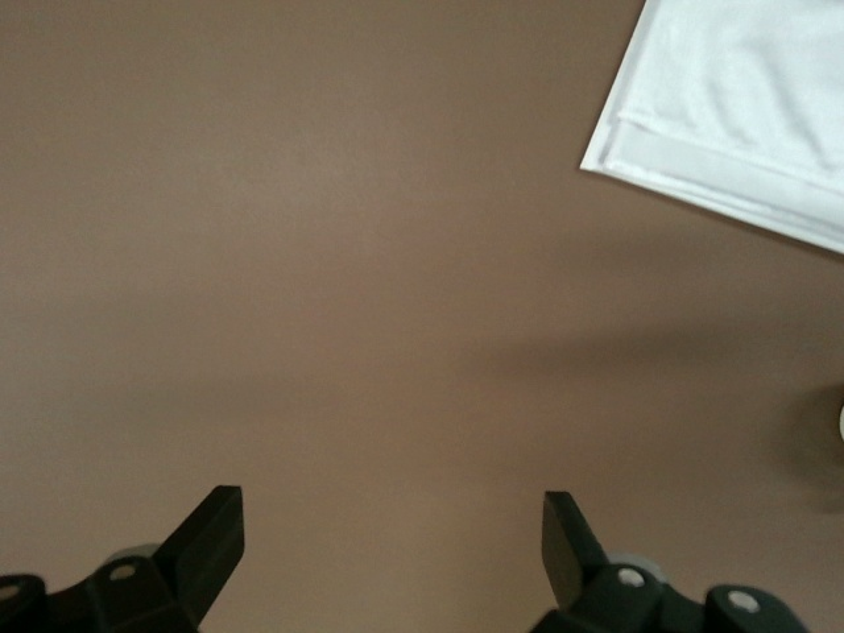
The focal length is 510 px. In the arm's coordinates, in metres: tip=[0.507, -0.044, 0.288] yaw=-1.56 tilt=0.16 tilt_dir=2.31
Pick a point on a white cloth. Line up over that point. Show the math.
White cloth: at (722, 119)
Spot straight below the gripper: (454, 327)
Error right in the image ≈ 0.206 m
Error up in the image ≈ 0.164 m
Image right, in the arm's axes = (cos(yaw), sin(yaw)) = (cos(-1.56), sin(-1.56)) = (0.011, -1.000)
Image up, in the arm's axes = (-sin(yaw), cos(yaw)) = (1.000, 0.011)
Move = error right × image right + error up × image up = 0.206 × (0.011, -1.000) + 0.164 × (1.000, 0.011) = (0.166, -0.204) m
New position = tip + move = (0.507, -0.044) + (0.166, -0.204) = (0.673, -0.248) m
Distance to move = √(0.166² + (-0.204)²) = 0.263 m
Lined up before moving (within 0.02 m)? 0.263 ≥ 0.02, so no
